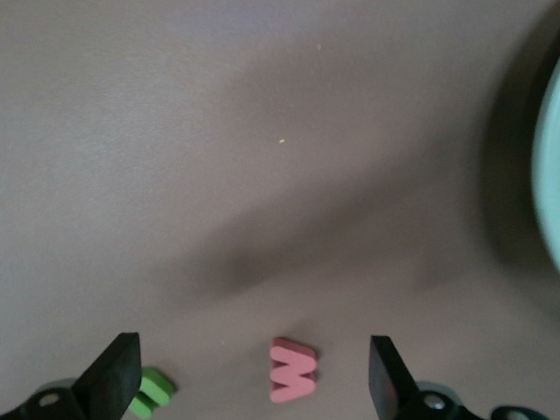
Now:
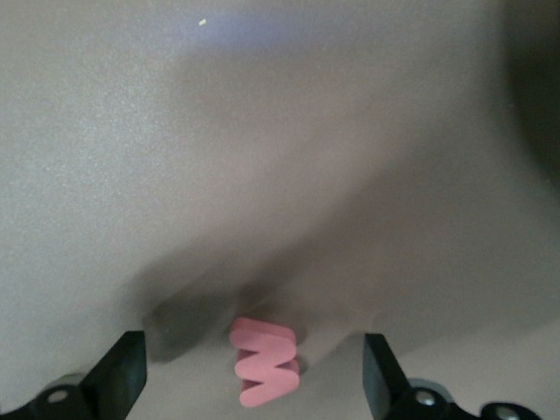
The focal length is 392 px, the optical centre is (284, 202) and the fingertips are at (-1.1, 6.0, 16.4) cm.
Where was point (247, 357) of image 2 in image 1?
[279, 366]
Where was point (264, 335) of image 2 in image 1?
[293, 352]
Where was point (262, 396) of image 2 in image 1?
[288, 395]
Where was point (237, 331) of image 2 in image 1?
[274, 348]
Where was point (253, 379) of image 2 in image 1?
[282, 382]
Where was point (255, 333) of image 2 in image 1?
[286, 350]
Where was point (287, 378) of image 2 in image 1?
[307, 383]
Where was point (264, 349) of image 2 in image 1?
[292, 362]
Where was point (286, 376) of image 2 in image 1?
[307, 382]
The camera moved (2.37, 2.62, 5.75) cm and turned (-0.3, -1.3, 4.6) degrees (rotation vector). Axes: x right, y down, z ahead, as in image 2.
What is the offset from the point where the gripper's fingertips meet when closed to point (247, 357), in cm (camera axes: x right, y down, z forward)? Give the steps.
Match in image 1: (279, 366)
Lens distortion: small
Corrected for the turn = (279, 366) rotated by (0.3, 1.3, -4.6) degrees = (301, 363)
Shift in x = 301 - 247 = 54 px
Pixels from centre = 301 - 284 = 17 px
Depth = (focal length * move right - pixels from centre * move ahead) / shift = (392 * 2.37 - 17 * 5.75) / 54 = (929.04 - 97.75) / 54 = 831.29 / 54 = 15.4 cm
Right of the camera = (x - centre x) * depth / focal length = (247 - 284) * 15.4 / 392 = -1.5 cm
Down from the camera = (y - centre y) * depth / focal length = (357 - 202) * 15.4 / 392 = 6.1 cm
Offset = (right, down, depth) - fingertips = (-1.5, 6.1, 15.4) - (-1.1, 6.0, 16.4) = (-0.4, 0.1, -1.0) cm
Would closing now pinch that exact spot? yes
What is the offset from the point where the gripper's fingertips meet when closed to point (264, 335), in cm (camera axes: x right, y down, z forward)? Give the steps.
Match in image 1: (293, 352)
Lens distortion: small
Corrected for the turn = (293, 352) rotated by (0.3, 1.3, -4.6) degrees = (314, 348)
Shift in x = 314 - 264 = 50 px
Pixels from centre = 314 - 284 = 30 px
Depth = (focal length * move right - pixels from centre * move ahead) / shift = (392 * 2.37 - 30 * 5.75) / 50 = (929.04 - 172.5) / 50 = 756.54 / 50 = 15.1 cm
Right of the camera = (x - centre x) * depth / focal length = (264 - 284) * 15.1 / 392 = -0.8 cm
Down from the camera = (y - centre y) * depth / focal length = (335 - 202) * 15.1 / 392 = 5.1 cm
Offset = (right, down, depth) - fingertips = (-0.8, 5.1, 15.1) - (-1.1, 6.0, 16.4) = (0.3, -0.9, -1.3) cm
Would closing now pinch that exact spot? yes
